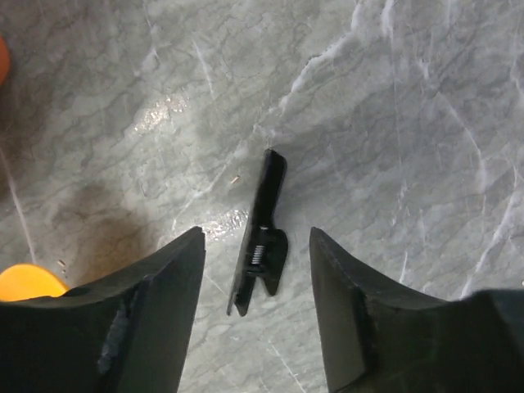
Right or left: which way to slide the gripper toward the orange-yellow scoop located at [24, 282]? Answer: left
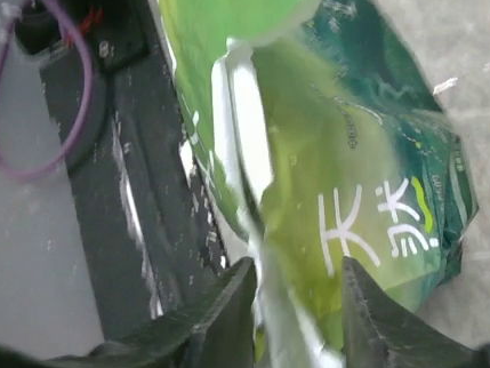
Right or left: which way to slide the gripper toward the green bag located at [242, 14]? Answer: left
